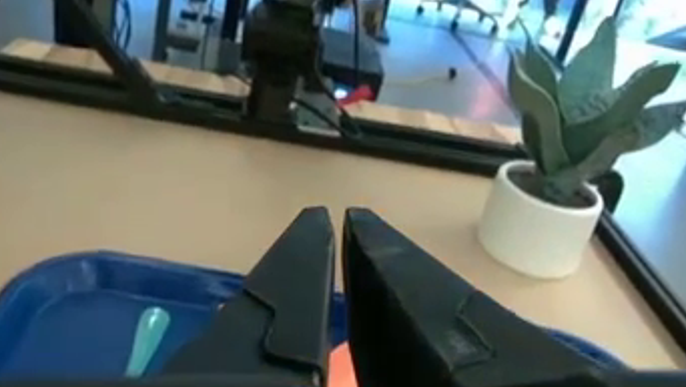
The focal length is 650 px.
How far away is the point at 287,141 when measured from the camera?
0.749m

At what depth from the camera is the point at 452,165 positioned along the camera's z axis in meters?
0.782

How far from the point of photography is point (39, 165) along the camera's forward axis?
0.590m

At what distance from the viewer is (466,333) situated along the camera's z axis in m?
0.069

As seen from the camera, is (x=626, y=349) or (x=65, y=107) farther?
(x=65, y=107)

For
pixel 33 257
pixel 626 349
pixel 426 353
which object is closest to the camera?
pixel 426 353

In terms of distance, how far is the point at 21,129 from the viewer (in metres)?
0.636

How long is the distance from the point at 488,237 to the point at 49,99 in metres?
0.492

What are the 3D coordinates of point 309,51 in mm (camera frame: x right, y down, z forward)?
(-38, -159, 722)

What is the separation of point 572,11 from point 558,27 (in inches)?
5.67

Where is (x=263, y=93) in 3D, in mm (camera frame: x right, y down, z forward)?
(-91, -114, 736)

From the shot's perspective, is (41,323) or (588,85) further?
(588,85)

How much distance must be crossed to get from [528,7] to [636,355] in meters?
4.230

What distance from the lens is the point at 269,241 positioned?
1.878ft

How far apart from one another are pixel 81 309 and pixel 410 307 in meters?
0.421

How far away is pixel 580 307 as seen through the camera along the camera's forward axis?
59.5cm

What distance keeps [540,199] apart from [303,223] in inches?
21.70

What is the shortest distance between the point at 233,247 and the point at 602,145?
1.036 ft

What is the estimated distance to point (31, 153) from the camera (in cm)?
60.4

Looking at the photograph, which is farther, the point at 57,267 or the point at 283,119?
the point at 283,119

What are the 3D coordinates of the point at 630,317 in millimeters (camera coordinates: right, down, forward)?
(248, 106, 601)

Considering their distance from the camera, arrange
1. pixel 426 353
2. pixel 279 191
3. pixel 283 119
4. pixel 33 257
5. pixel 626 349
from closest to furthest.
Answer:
pixel 426 353 < pixel 33 257 < pixel 626 349 < pixel 279 191 < pixel 283 119

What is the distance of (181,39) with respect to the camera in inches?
100.50
